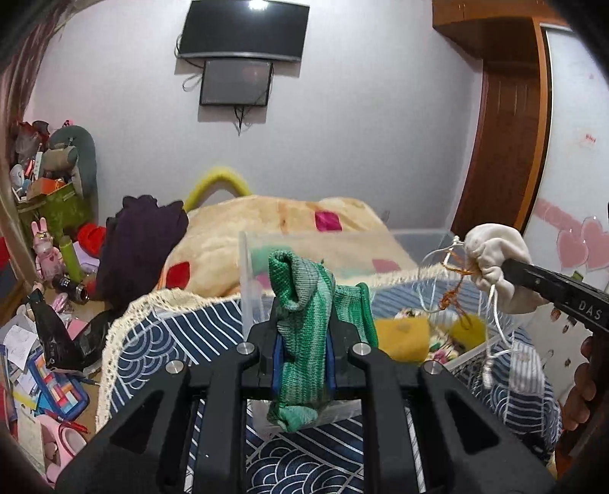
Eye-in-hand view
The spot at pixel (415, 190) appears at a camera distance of 181.0 cm.
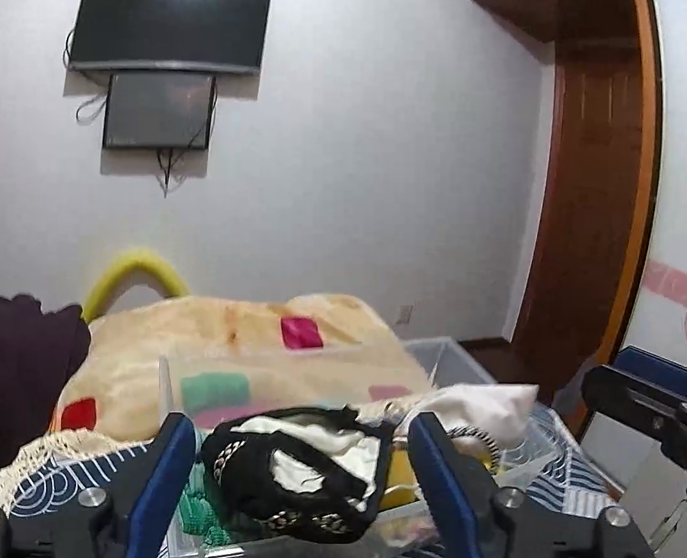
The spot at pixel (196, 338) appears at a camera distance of 68.5 cm.
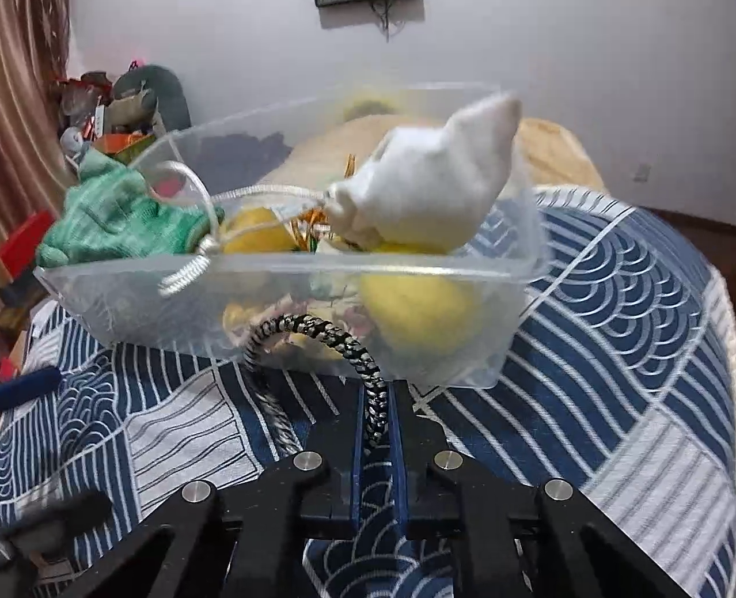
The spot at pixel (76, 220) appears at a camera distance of 14.0 cm.
